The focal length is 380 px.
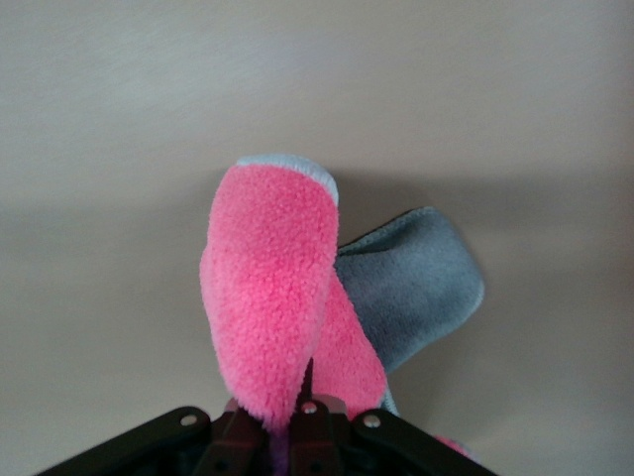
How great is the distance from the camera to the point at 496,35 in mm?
185

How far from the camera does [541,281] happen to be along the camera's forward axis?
21.7cm

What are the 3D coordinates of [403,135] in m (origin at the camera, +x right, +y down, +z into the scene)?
(0.044, -0.054, 0.199)

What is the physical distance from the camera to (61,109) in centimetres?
20.0

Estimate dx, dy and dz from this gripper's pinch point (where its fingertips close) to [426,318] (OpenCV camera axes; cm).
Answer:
(6.9, -1.7, 4.4)

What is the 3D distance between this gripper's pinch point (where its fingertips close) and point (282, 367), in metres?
0.057

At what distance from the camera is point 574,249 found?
8.33 inches

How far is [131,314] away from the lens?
22.9 cm

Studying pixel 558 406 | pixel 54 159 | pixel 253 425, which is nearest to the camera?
pixel 253 425

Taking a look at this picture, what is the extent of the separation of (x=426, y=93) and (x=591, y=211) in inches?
4.37

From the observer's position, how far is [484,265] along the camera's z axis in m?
0.215

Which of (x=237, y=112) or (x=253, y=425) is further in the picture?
(x=237, y=112)

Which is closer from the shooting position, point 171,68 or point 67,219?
point 171,68

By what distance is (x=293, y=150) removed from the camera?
202 mm

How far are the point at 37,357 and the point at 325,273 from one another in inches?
8.63

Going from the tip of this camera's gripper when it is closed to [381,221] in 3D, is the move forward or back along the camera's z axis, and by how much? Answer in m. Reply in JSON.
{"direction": "forward", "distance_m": 0.047}

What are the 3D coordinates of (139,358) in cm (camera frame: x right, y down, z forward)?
(-11.2, 7.4, 23.7)

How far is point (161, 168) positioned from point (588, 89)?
22.3cm

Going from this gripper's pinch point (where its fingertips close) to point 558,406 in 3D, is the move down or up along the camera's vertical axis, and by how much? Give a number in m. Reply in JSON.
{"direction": "down", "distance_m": 0.045}

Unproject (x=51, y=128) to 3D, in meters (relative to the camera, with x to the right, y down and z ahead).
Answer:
(-0.143, -0.059, 0.202)

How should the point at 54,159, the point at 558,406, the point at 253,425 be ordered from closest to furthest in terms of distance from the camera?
1. the point at 253,425
2. the point at 54,159
3. the point at 558,406

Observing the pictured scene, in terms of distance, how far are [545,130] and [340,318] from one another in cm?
14.5

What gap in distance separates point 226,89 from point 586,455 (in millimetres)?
314

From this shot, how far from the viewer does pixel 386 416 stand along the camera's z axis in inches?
4.36

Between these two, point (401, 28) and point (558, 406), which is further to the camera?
point (558, 406)

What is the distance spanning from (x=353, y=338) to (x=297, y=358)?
4.5 centimetres

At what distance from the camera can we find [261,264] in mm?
124
